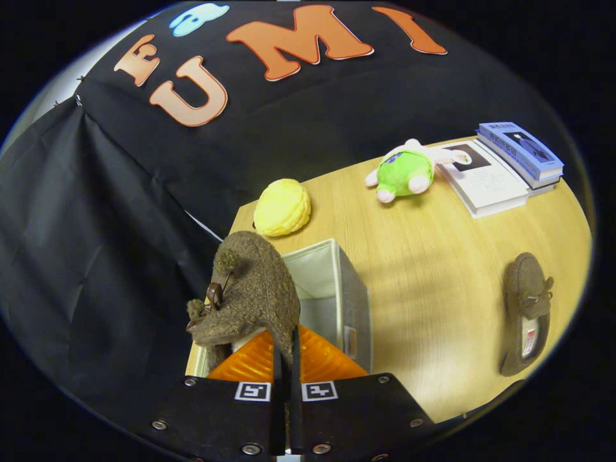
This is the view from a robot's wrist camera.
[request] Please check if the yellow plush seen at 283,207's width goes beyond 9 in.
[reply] no
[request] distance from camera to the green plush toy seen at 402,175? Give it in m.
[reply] 0.354 m
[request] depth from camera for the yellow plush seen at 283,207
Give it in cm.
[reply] 49.6 cm
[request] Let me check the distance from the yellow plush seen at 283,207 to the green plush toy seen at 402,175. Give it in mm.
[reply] 282 mm
